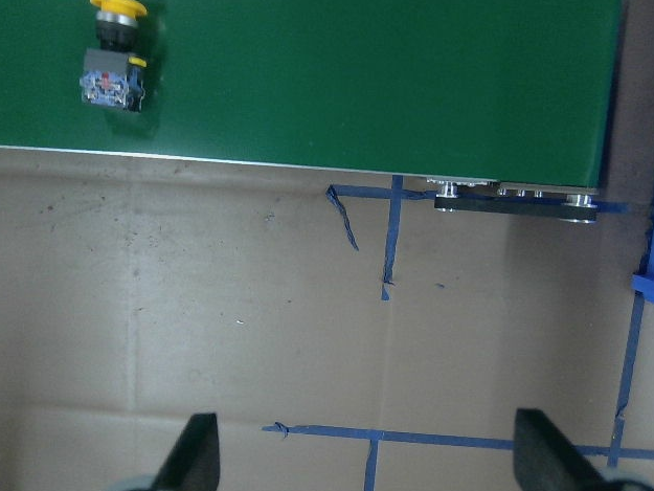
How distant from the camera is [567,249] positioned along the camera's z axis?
0.456 meters

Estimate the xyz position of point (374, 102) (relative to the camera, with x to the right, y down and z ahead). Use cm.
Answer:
(3.6, -11.0, 37.5)

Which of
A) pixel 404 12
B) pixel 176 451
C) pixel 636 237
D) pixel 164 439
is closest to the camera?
pixel 176 451

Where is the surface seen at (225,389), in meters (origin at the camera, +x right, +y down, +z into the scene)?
(-0.101, 0.144, 0.486)

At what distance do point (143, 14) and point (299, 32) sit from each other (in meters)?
0.120

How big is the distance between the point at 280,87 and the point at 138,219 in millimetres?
195

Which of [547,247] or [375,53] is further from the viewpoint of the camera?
[547,247]

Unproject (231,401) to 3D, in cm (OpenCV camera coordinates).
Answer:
(-9.5, 15.6, 48.7)

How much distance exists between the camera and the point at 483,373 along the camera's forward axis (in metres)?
0.474

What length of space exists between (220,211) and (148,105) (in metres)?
0.119

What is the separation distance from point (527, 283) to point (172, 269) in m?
0.340

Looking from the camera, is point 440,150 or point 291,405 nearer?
point 440,150

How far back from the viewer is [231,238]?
0.465 metres

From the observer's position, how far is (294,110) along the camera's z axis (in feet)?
1.239

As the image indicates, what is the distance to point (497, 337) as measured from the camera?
0.469m

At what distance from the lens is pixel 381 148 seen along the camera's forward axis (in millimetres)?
378

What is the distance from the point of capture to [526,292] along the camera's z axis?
462 millimetres

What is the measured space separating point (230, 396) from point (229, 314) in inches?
3.31

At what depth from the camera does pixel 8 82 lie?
15.06 inches

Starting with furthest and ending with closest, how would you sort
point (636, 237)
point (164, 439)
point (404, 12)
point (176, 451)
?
point (164, 439) → point (636, 237) → point (404, 12) → point (176, 451)

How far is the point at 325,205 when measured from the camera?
458mm

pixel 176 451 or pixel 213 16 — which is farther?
pixel 213 16

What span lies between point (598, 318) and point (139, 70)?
1.506 feet
